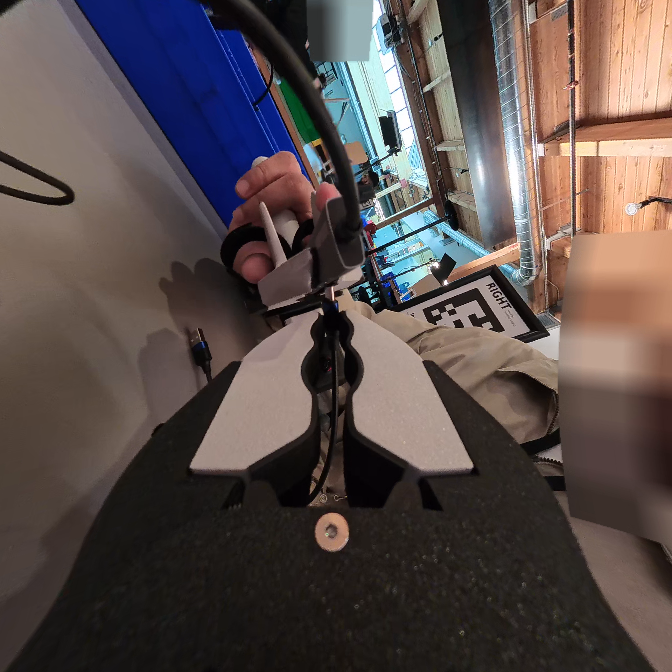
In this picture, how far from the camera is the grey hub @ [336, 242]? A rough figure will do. 89 millimetres, roughly.
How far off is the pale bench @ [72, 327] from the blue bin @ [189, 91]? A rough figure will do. Somewhere around 274 millimetres.
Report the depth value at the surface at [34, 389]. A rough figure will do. The camera is 128 millimetres from the surface at [34, 389].
